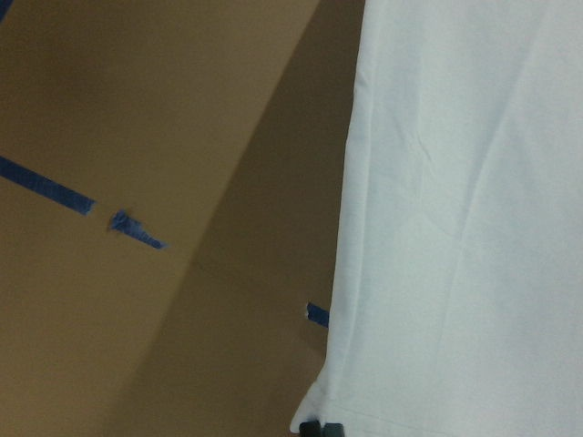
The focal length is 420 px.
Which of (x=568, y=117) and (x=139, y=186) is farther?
(x=568, y=117)

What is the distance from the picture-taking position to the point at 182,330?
0.264 meters

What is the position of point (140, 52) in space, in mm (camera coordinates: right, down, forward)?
(-90, -100, 251)

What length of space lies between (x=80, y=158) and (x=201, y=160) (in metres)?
0.069

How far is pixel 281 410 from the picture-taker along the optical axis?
279mm

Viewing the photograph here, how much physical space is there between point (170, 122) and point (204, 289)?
104 millimetres

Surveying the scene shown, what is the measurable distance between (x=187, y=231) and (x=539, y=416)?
29.3 centimetres

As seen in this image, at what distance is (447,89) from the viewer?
28.9 cm

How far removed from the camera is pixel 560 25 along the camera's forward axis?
30.6 cm

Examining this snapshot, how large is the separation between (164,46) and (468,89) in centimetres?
20.3

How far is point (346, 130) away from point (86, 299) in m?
0.192

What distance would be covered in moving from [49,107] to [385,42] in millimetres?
211

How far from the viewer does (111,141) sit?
0.250 m

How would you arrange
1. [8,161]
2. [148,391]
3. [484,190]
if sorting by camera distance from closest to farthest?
1. [8,161]
2. [148,391]
3. [484,190]

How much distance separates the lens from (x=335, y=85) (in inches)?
10.85

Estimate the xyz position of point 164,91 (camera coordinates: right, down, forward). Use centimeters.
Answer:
(-7.7, -7.8, 25.5)

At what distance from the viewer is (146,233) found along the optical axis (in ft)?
0.842

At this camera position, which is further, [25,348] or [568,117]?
[568,117]

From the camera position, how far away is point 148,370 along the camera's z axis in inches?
10.27

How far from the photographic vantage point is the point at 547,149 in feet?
1.011

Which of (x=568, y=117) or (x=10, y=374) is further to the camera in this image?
(x=568, y=117)

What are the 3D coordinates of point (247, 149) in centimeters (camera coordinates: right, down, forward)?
(-2.8, -4.5, 26.7)

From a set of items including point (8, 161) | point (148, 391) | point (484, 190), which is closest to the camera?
point (8, 161)
